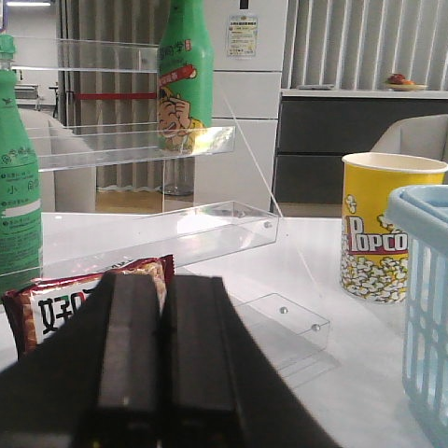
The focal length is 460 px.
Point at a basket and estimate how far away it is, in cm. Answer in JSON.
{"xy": [425, 210], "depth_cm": 33.7}
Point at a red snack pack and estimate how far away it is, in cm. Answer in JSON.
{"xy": [36, 308], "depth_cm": 33.1}
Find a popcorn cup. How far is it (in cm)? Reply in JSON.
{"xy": [372, 245], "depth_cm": 57.4}
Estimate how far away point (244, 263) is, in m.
0.72
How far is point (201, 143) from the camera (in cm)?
53.0
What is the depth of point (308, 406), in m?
0.41
